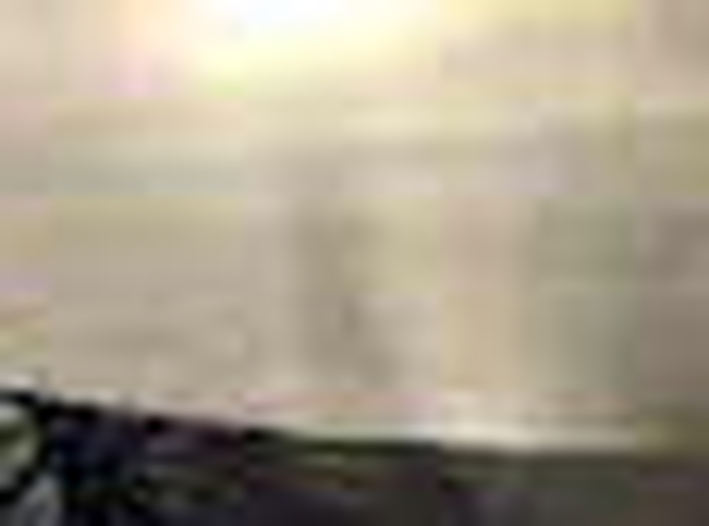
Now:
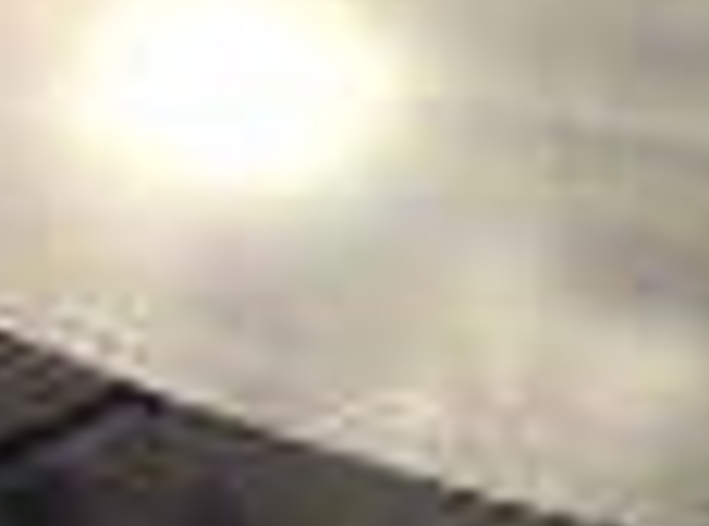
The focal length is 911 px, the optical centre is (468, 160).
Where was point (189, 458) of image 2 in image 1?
hidden
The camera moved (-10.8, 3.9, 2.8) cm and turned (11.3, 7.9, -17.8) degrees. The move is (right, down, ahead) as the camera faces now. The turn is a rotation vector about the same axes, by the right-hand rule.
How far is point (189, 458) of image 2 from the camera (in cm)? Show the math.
Same point in image 1: hidden, so can't triangulate
Depth ≈ 115.4 cm
